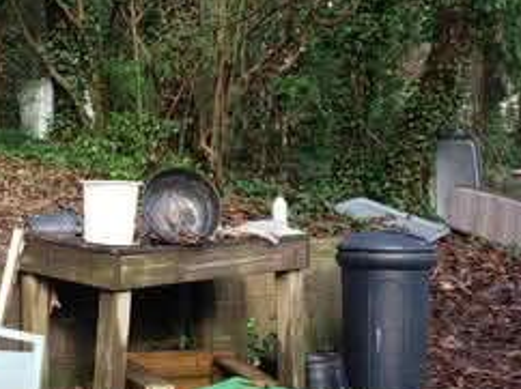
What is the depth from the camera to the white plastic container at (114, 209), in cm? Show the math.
Opposite edges: (111, 179), (111, 247)
Actual size across the line of sight ≈ 32.5 cm
Apparent size = 247 − 179 = 68 px
Focal length ≈ 980 px
Depth = focal length × actual size ÷ apparent size = 980 × 32.5 ÷ 68 = 468.4 cm
